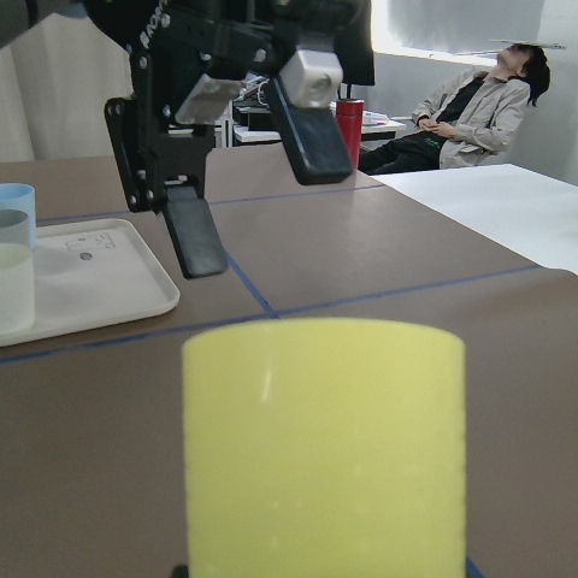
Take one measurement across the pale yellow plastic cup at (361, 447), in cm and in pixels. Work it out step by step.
True size ≈ 5.4 cm
Endpoints: (186, 447), (464, 447)
Size in pixels = 464 - 186 = 278 px
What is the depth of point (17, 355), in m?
0.548
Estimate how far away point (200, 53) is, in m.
0.268
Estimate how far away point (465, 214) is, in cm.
126.4
